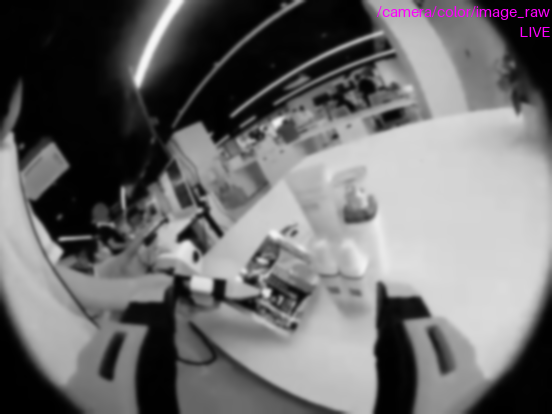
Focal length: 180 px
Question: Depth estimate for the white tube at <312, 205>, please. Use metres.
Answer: 0.21

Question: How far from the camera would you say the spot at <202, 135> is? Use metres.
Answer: 4.46

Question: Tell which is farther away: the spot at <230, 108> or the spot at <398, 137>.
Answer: spot at <230, 108>

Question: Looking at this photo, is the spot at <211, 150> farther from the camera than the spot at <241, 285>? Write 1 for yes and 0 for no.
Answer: 1

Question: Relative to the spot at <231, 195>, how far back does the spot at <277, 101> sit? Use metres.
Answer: 1.30

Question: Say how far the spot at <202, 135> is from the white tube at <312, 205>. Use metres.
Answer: 5.10

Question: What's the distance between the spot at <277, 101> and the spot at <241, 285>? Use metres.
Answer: 5.83

